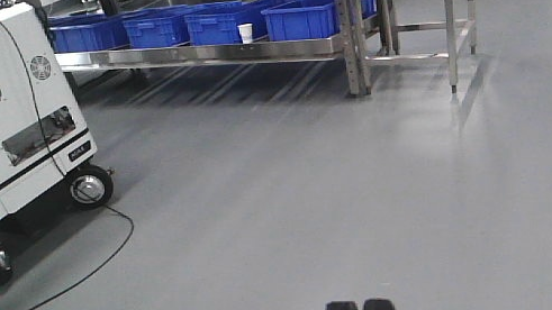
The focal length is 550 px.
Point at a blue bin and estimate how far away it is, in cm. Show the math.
Position in the image: (78, 34)
Edge pixels: (87, 16), (90, 51)
Size in pixels = sqrt((90 - 87)^2 + (51 - 16)^2) = 35 px
Physical size ≈ 20.9 cm
Depth = focal length * physical size / size in pixels = 550 * 20.9 / 35 = 328.4 cm
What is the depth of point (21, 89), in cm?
195.0
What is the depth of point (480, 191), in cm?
199.3
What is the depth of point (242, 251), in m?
1.911
